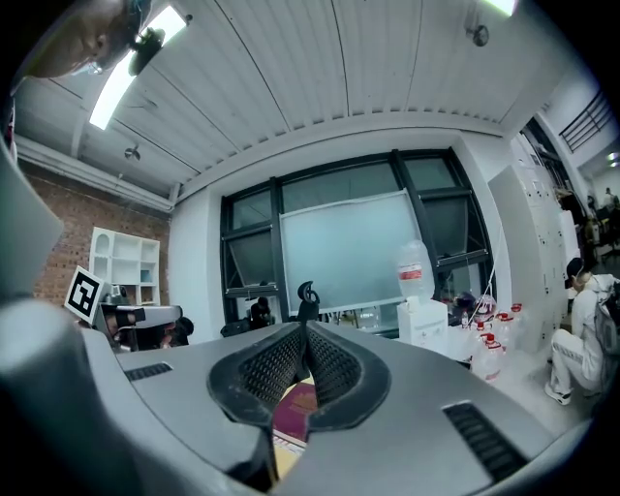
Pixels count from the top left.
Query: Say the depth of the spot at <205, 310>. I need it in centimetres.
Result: 157.7 centimetres
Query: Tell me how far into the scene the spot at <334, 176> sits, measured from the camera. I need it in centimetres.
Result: 184.7 centimetres
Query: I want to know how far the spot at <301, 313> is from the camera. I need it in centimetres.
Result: 123.3 centimetres
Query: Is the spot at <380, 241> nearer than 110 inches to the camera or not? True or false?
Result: True
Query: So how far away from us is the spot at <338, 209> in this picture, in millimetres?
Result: 1699 millimetres
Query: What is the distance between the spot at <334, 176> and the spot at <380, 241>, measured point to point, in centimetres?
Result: 105.0 centimetres
